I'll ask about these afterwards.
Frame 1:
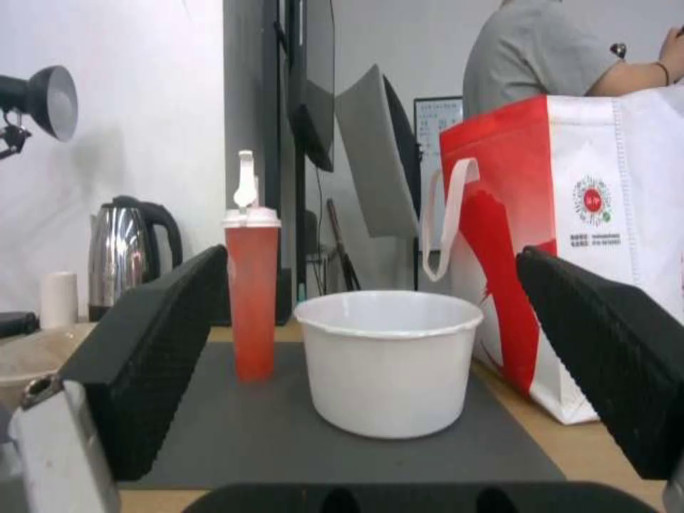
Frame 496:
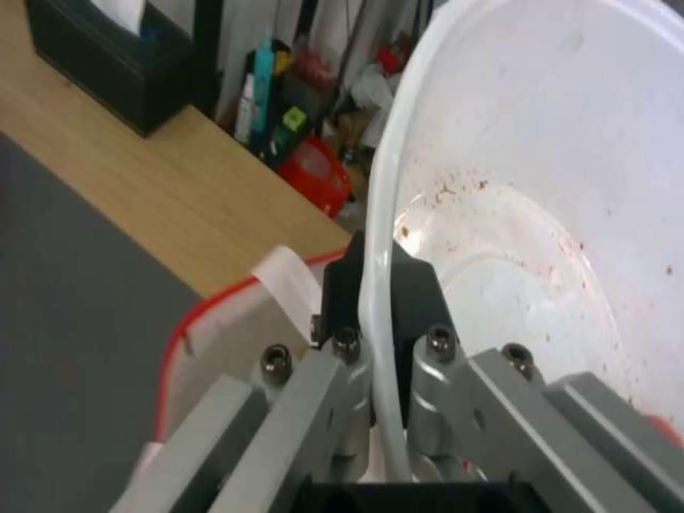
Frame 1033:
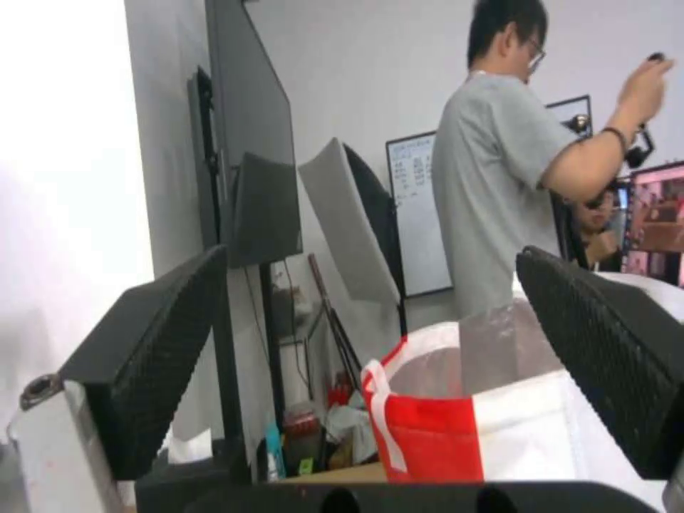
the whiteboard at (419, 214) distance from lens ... 270.7 centimeters
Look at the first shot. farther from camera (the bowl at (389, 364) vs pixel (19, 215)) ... pixel (19, 215)
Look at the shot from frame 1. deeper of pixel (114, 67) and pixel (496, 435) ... pixel (114, 67)
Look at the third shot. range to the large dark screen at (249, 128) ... 93.2 centimeters
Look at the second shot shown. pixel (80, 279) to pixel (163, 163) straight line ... 19.1 centimeters
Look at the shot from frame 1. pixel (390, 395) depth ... 32.6 centimeters
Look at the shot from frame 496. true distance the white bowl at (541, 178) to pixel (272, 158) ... 82.8 centimeters
